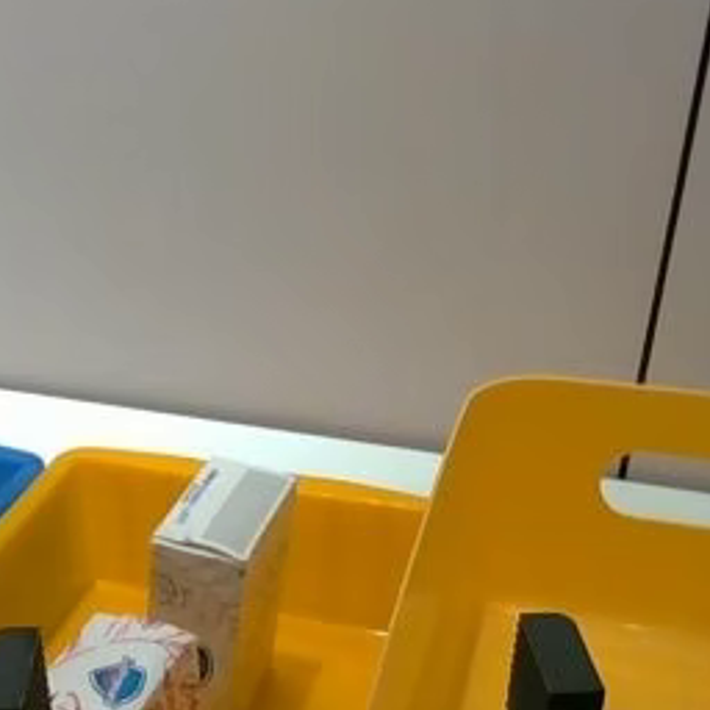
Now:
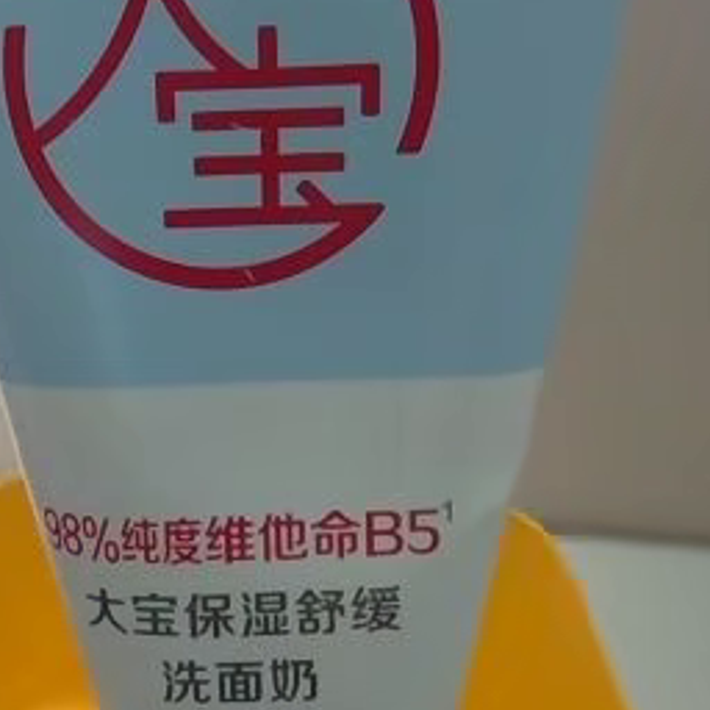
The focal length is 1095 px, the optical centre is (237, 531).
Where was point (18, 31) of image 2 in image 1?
out of view
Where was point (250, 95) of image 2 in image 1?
moved
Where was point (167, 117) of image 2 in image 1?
moved
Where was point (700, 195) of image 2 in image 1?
out of view
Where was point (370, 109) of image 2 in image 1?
moved
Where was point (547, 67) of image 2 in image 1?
out of view
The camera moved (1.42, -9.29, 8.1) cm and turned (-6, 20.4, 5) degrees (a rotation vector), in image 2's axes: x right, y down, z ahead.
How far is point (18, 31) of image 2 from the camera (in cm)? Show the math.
Match in image 1: out of view, so can't triangulate
Depth by eye: about 7.1 cm
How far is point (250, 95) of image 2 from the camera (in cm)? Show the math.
Match in image 1: it moved, so can't triangulate
Depth by eye: about 7.4 cm
